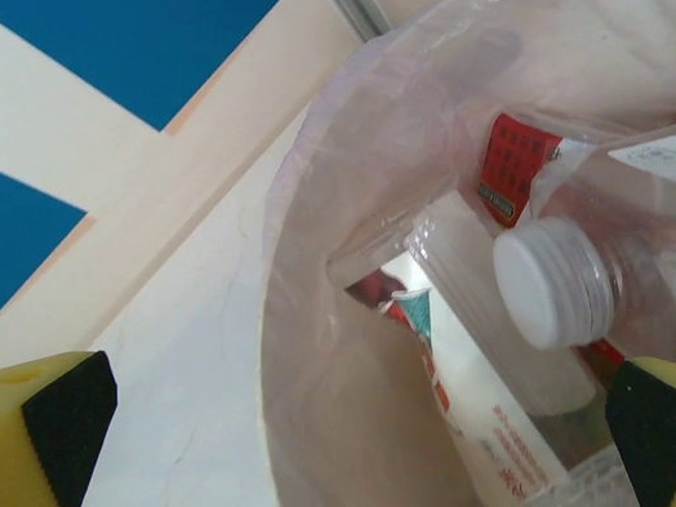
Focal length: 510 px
How far is the bottle at pixel (641, 254) from where the fingertips are? [cm] Reply in plain English.

11.6 cm, roughly.

